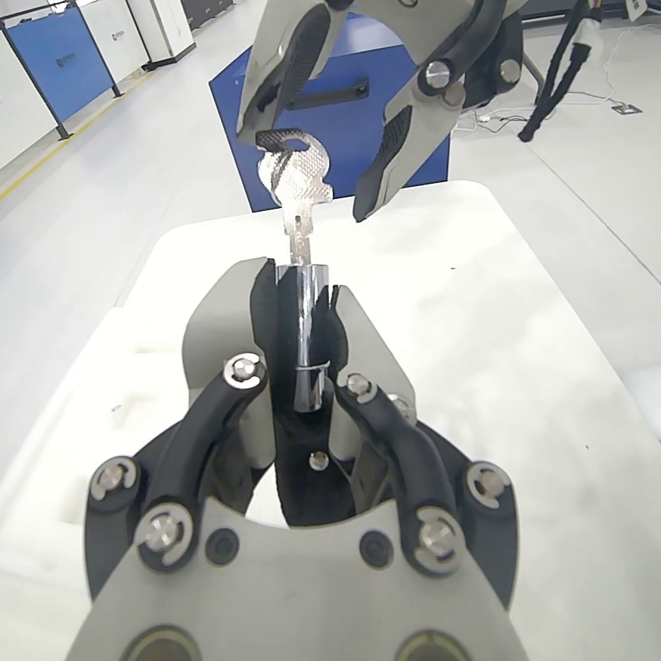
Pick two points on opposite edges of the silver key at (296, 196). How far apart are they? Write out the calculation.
Actual span ≈ 4.4 cm
Endpoints: (290, 129), (302, 264)
Span in the image = √((302 - 290)² + (264 - 129)²) = 136 px
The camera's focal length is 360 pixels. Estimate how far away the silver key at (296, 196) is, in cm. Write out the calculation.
Distance = focal length × actual span / span in the image = 360 × 4.4 / 136 = 11.6 cm
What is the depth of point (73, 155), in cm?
326.2
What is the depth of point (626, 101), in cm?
198.1
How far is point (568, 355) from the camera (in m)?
0.356
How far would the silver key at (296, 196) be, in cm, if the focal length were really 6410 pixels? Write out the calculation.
Distance = focal length × actual span / span in the image = 6410 × 4.4 / 136 = 207.4 cm
